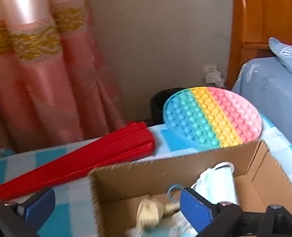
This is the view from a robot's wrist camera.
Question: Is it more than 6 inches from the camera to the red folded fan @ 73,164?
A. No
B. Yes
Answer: B.

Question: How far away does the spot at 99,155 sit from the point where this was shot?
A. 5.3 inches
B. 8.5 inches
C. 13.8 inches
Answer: C.

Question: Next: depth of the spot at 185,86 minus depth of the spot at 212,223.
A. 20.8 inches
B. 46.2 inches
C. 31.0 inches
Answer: B.

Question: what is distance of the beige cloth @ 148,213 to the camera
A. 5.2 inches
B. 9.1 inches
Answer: B.

